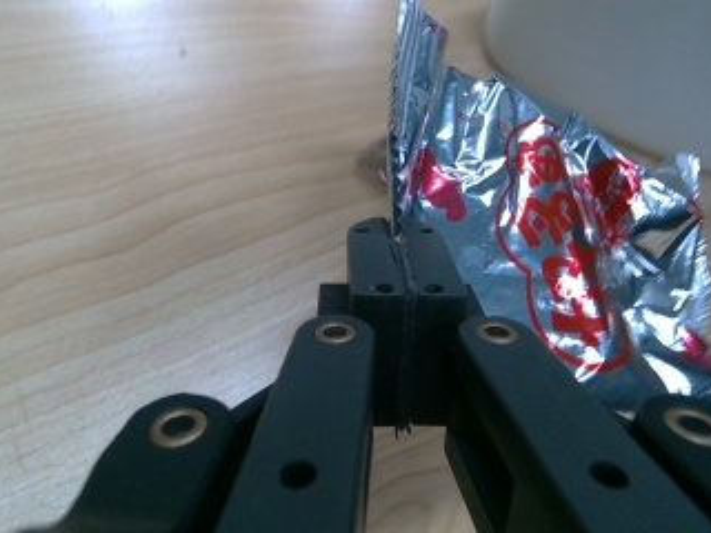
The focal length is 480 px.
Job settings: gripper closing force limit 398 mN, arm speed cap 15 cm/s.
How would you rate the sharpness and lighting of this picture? The picture is well lit but somewhat soft and grainy, with bright glare on the shiny surfaces.
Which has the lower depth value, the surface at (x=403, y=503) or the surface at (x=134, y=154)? I'd say the surface at (x=403, y=503).
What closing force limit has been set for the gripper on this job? The gripper's closing force limit is set to 398 mN.
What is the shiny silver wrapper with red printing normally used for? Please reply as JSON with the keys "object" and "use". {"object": "shiny silver wrapper", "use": "packaging a product, such as a snack, to keep it sealed and protected"}
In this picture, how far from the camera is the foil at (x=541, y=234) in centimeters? It's about 16.1 centimetres away.
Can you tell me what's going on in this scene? A black two-fingered gripper is closed on the edge of a crumpled silver wrapper with red printing. Beneath them is a light surface with a wood-grain look, and part of a smooth, pale grey object shows in the top right corner.
